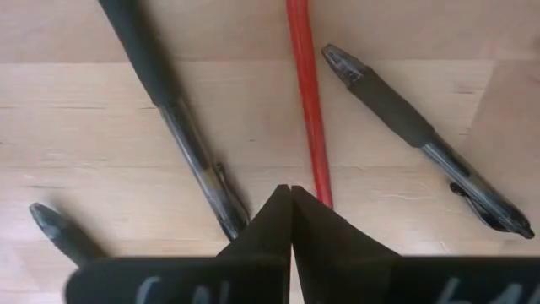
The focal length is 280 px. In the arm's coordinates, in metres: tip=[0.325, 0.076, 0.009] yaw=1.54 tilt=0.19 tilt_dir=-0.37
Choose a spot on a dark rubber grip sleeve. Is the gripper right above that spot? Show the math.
Dark rubber grip sleeve: pixel (369, 89)
Spot straight below the gripper: (295, 170)
Error right in the image: about 0.025 m
Error up in the image: about 0.040 m
Image right, in the arm's axes = (cos(yaw), sin(yaw)) = (cos(1.54), sin(1.54)) = (0.031, 1.000)
Image up, in the arm's axes = (-sin(yaw), cos(yaw)) = (-1.000, 0.031)
Move = error right * image right + error up * image up = 0.025 * (0.031, 1.000) + 0.040 * (-1.000, 0.031) = (-0.039, 0.026) m
Goal = tip + move = (0.325, 0.076) + (-0.039, 0.026) = (0.286, 0.102) m
Distance to move = sqrt((-0.039)^2 + 0.026^2) = 0.047 m
Lined up (within 0.02 m)? 0.047 >= 0.02, so no
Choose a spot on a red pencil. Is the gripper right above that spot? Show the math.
Red pencil: pixel (317, 148)
Spot straight below the gripper: (295, 170)
Error right in the image: about 0.009 m
Error up in the image: about 0.013 m
Image right, in the arm's axes = (cos(yaw), sin(yaw)) = (cos(1.54), sin(1.54)) = (0.031, 1.000)
Image up, in the arm's axes = (-sin(yaw), cos(yaw)) = (-1.000, 0.031)
Move = error right * image right + error up * image up = 0.009 * (0.031, 1.000) + 0.013 * (-1.000, 0.031) = (-0.013, 0.009) m
Goal = tip + move = (0.325, 0.076) + (-0.013, 0.009) = (0.312, 0.085) m
Distance to move = sqrt((-0.013)^2 + 0.009^2) = 0.016 m
Lined up (within 0.02 m)? 0.016 < 0.02, so yes
